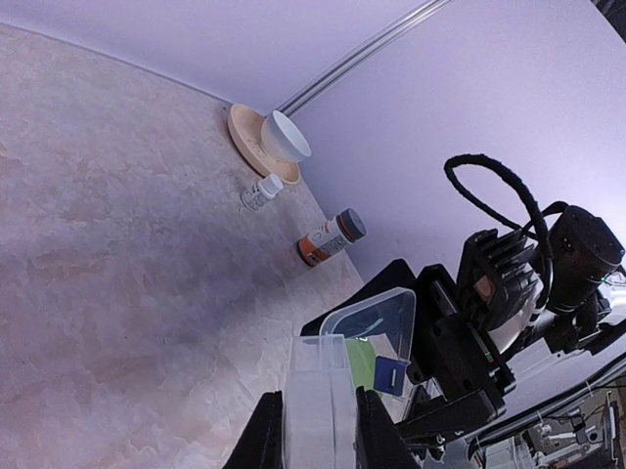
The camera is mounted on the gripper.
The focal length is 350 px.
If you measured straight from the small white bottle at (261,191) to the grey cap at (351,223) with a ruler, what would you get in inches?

5.8

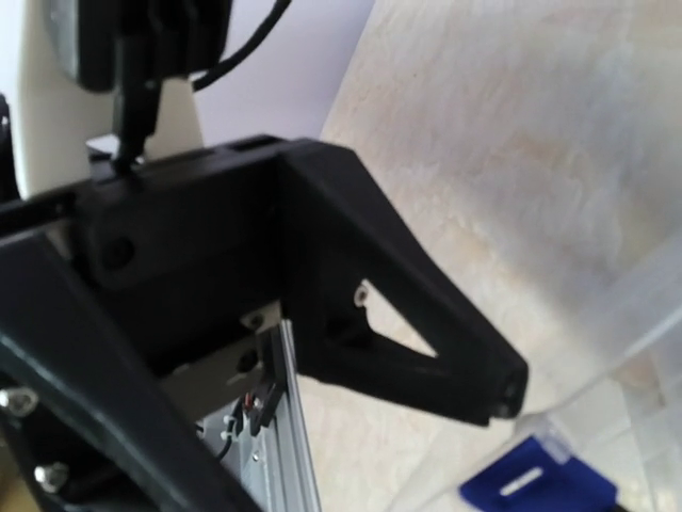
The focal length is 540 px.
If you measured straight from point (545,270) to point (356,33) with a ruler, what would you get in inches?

21.5

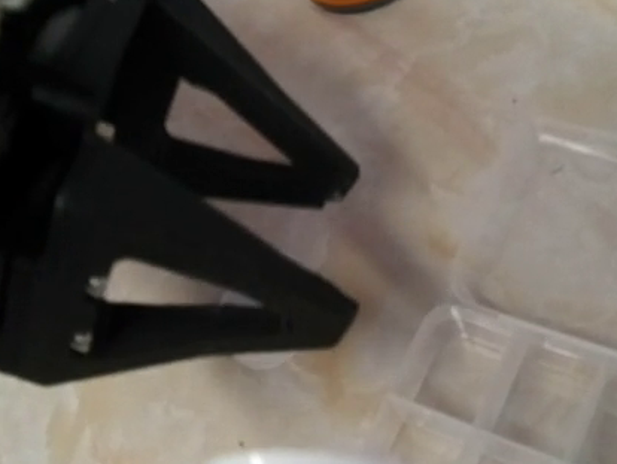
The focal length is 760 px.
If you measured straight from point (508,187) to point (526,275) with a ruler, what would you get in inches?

1.4

